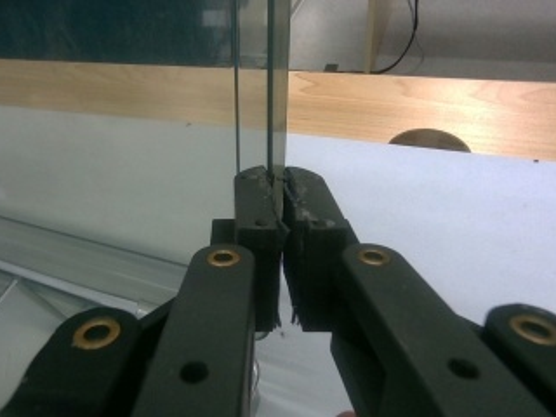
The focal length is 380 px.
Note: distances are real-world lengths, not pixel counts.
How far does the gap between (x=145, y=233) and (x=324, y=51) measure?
1.698 metres

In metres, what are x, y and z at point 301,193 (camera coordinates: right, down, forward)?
(0.006, -0.004, 0.095)

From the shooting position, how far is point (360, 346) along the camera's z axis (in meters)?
0.071

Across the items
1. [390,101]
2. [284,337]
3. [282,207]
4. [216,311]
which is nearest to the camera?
[216,311]

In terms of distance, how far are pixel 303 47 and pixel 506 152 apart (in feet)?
5.331

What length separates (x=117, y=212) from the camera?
0.145 metres

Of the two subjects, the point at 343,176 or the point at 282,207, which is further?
the point at 343,176

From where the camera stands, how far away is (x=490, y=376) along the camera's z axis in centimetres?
5.0

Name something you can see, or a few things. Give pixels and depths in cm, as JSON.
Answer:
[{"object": "lid", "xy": [79, 164], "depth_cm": 13.9}]

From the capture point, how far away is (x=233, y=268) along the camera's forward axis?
0.228ft

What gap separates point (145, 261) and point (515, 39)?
5.990 ft

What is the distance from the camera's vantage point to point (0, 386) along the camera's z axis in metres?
0.132

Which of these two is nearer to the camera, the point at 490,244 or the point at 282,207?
the point at 282,207

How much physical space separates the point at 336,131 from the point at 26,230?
198 millimetres

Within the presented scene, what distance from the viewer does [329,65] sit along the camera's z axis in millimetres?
1595

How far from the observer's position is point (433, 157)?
0.704 feet

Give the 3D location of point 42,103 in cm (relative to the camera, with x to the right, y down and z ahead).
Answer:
(-8.3, -3.7, 12.7)

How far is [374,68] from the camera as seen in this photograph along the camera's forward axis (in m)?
1.532
